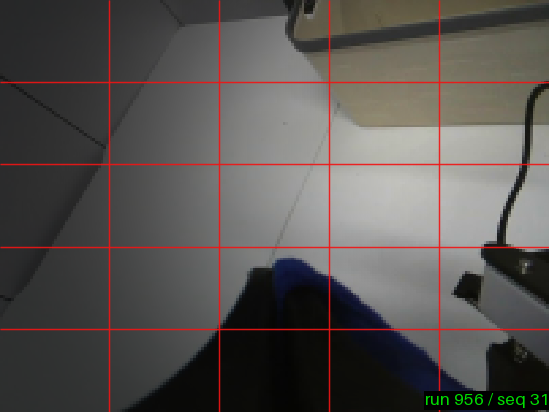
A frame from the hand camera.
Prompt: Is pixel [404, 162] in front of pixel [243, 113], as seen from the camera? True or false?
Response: true

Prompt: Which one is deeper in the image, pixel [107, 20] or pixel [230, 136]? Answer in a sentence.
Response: Between pixel [107, 20] and pixel [230, 136], the one that lies farther from the camera is pixel [107, 20].

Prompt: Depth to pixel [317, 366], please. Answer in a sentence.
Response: The distance between the camera and pixel [317, 366] comes out to 7.1cm.

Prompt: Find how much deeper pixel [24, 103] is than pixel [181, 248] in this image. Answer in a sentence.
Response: Along the optical axis, pixel [24, 103] is offset behind pixel [181, 248] by 13.7cm.

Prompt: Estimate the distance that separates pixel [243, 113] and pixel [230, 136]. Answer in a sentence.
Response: In the real scene, pixel [243, 113] and pixel [230, 136] are separated by 5.4cm, point to point.

